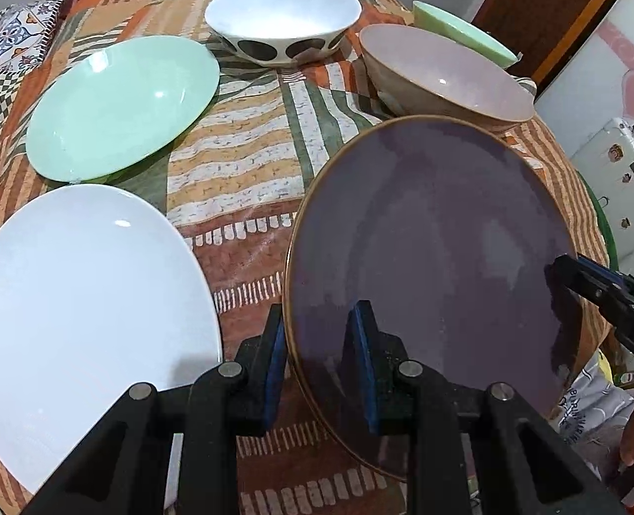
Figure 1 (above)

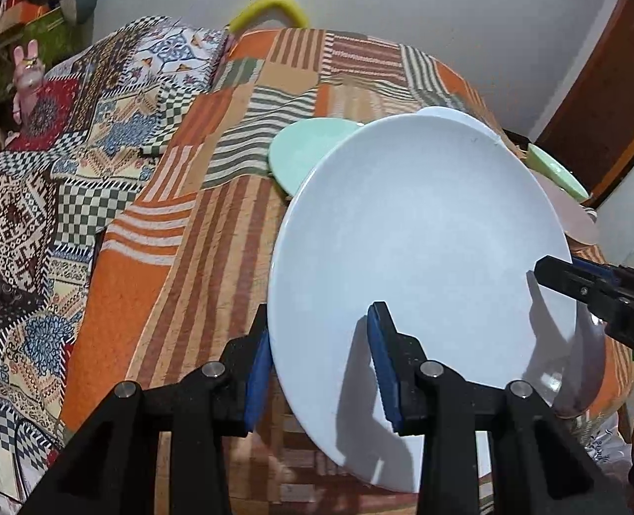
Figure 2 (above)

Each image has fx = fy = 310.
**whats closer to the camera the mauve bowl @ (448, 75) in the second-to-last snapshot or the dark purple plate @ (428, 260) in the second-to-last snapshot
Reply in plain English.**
The nearer one is the dark purple plate.

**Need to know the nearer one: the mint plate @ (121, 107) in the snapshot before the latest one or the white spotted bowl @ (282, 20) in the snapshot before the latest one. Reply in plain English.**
The mint plate is closer to the camera.

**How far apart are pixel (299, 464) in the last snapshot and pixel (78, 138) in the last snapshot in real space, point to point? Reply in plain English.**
They're about 64.3 centimeters apart.

